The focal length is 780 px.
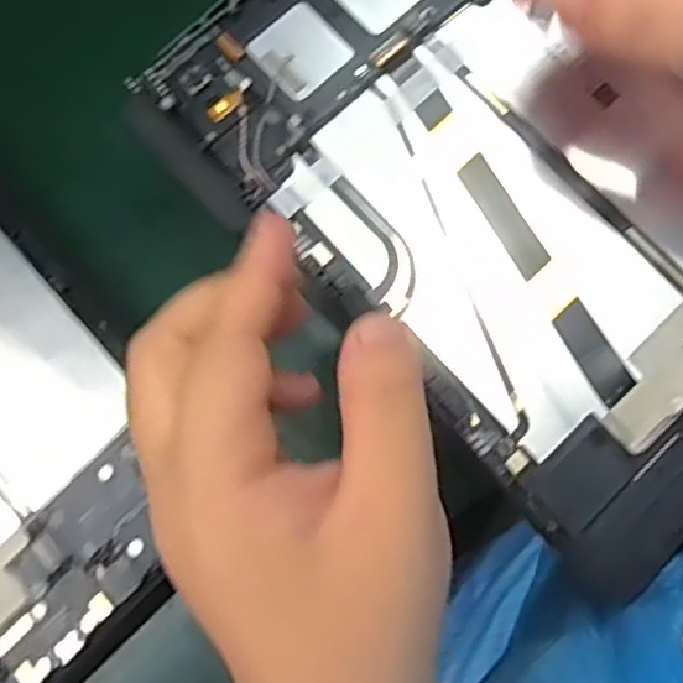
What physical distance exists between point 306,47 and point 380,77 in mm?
31

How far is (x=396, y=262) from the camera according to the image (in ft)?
0.874

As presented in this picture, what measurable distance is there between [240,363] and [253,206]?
9.4cm

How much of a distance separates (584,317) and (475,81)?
94mm

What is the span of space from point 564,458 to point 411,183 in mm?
105

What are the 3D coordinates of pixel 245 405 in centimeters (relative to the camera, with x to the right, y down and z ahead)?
(-2.1, 1.3, 19.8)

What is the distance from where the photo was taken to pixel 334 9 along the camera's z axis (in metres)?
0.282

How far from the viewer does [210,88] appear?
0.932 ft

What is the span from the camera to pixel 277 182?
276mm

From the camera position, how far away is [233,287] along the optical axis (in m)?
0.212

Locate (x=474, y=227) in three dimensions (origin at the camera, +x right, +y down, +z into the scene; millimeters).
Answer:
(46, -40, 262)

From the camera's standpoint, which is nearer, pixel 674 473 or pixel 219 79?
pixel 674 473

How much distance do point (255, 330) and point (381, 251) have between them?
0.077 m

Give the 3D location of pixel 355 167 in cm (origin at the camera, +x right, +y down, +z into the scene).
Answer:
(0.6, -6.2, 27.3)

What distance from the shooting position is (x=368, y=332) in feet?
0.669

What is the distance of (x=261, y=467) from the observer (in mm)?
197

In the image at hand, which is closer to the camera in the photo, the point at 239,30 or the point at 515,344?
the point at 515,344

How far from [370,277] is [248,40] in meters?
0.102

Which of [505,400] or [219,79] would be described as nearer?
[505,400]

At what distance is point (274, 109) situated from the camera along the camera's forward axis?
0.276 metres

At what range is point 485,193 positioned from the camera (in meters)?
0.262
